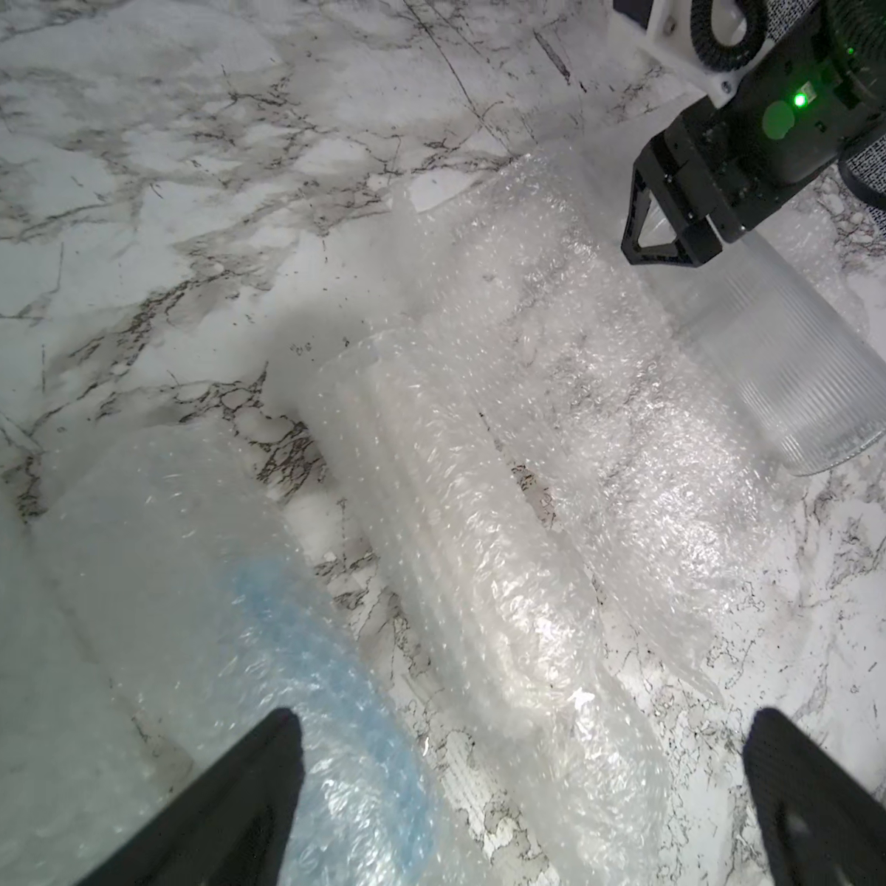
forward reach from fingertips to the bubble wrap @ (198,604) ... 6.8 cm.
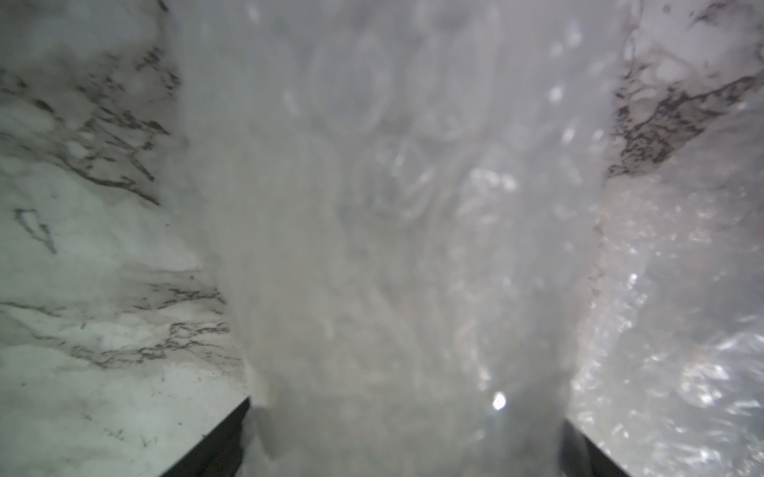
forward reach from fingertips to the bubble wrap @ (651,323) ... 3.6 cm.
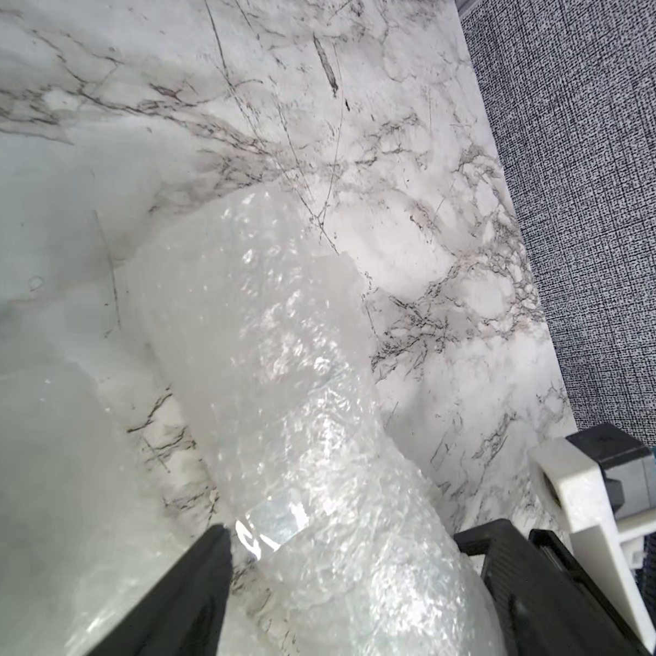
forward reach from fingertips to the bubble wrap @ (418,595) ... 2.7 cm.
